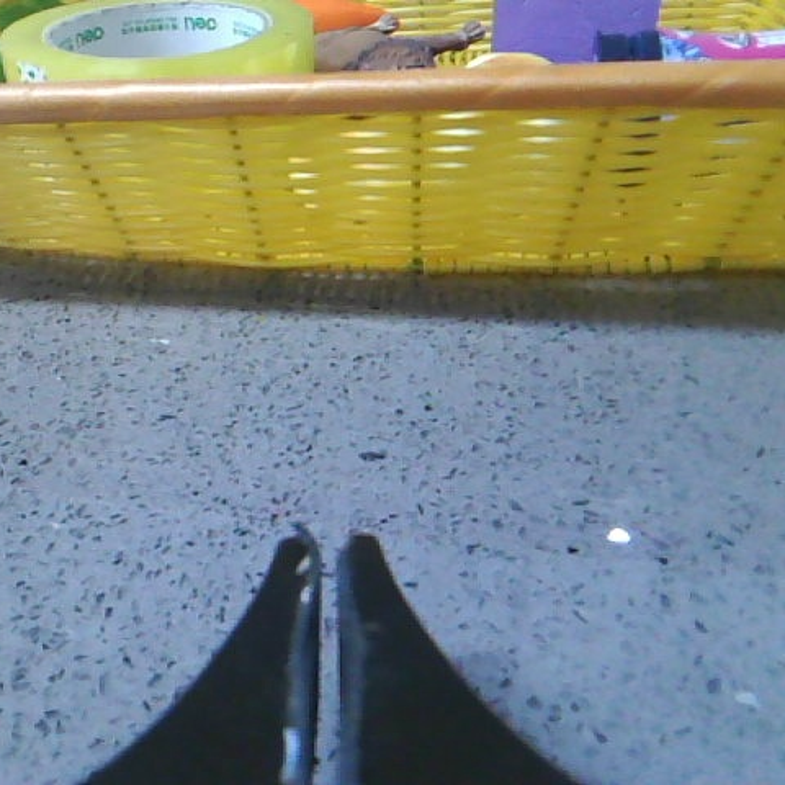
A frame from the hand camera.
Query: Quick one: is the purple block leftward of the tool tip? Return a boolean.
Result: False
Query: Which side would I find the tape at pixel (x=97, y=40) on relative to my fingers, left or right? Answer in a sentence.
Result: In the photo, the tape at pixel (x=97, y=40) is found to the left of the gripper.
Query: Gripper needs to face the yellow basket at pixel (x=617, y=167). What's the shift across and up/down? Answer in a sentence.
Result: Along its own axes, the gripper should go toward the yellow basket by 73 mm to the right and 49 mm up.
Query: In the wrist image, what vertical offset does the purple block have from the end effector's pointing axis? Answer in a sentence.
Result: To line the gripper up with the purple block in its own frame, it must move 87 mm up.
Query: What advance is still needed to bring the fingertips level with the purple block? Answer in a sentence.
Result: The remaining forward travel before the fingers are even with the purple block is 238 mm.
Query: Which direction along the image's vertical axis must the gripper shift to point at the tape at pixel (x=97, y=40)? Answer in a sentence.
Result: For the fingers to point right at the tape at pixel (x=97, y=40), the wrist-cam view says move up.
